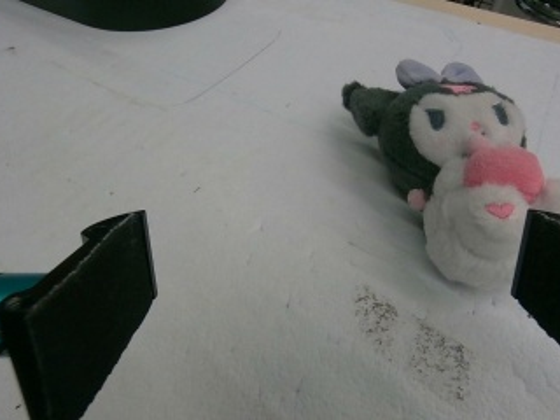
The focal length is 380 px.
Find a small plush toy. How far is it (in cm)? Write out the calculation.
Position in the image: (492, 184)
Edge pixels: (430, 258), (541, 175)
Apparent size = sqrt((541 - 430)^2 + (258 - 175)^2) = 139 px
Real size: about 4.9 cm
Depth = focal length * real size / apparent size = 380 * 4.9 / 139 = 13.4 cm
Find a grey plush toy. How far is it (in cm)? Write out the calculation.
Position in the image: (443, 118)
Edge pixels: (378, 144), (490, 87)
Apparent size = sqrt((490 - 378)^2 + (144 - 87)^2) = 126 px
Real size: about 5.5 cm
Depth = focal length * real size / apparent size = 380 * 5.5 / 126 = 16.6 cm
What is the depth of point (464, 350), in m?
0.147
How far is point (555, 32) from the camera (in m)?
0.339
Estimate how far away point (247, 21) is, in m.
0.322
